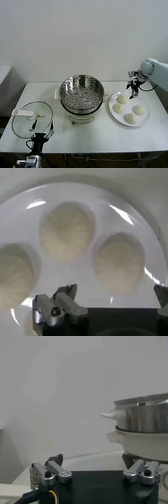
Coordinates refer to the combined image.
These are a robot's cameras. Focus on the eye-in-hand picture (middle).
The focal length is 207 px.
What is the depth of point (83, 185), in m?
0.323
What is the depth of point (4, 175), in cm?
33.3
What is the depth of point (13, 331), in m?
0.317
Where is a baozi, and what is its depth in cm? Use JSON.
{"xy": [119, 262], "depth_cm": 34.1}
